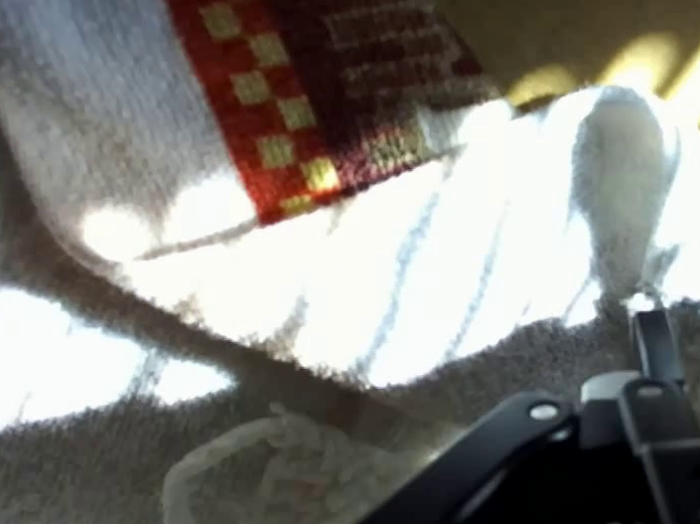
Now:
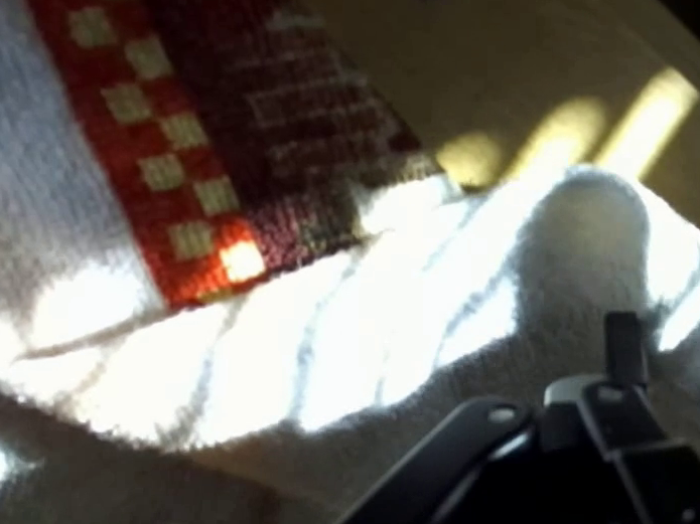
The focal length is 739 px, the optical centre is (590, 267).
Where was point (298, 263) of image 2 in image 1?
[368, 179]
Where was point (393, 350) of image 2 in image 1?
[454, 263]
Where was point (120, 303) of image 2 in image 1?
[215, 204]
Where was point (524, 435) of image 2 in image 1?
on the gripper
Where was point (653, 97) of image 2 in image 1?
out of view
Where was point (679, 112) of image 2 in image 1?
out of view
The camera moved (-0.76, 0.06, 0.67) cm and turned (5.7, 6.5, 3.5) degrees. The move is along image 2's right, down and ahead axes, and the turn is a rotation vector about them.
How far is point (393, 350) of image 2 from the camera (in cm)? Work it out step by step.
Same point in image 1: (454, 263)
Lens distortion: small
With the camera's turn undone = (454, 263) rotated by (-5.7, -6.5, -3.5) degrees = (366, 349)
Disparity in x = 366 - 393 = -27 px
Pixels from centre = 366 - 590 = -224 px
Depth = (focal length * move right - pixels from centre * move ahead) / disparity = (739 * (-0.76) - (-224) * 0.67) / (-27) = (-561.64 - (-150.08)) / (-27) = -411.56 / (-27) = 15.2 cm
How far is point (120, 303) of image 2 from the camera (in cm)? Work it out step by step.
Same point in image 1: (215, 204)
Lens distortion: small
With the camera's turn undone = (215, 204) rotated by (-5.7, -6.5, -3.5) degrees = (102, 303)
Disparity in x = 102 - 120 = -18 px
Pixels from centre = 102 - 590 = -488 px
Depth = (focal length * move right - pixels from centre * move ahead) / disparity = (739 * (-0.76) - (-488) * 0.67) / (-18) = (-561.64 - (-326.96)) / (-18) = -234.68 / (-18) = 13.0 cm
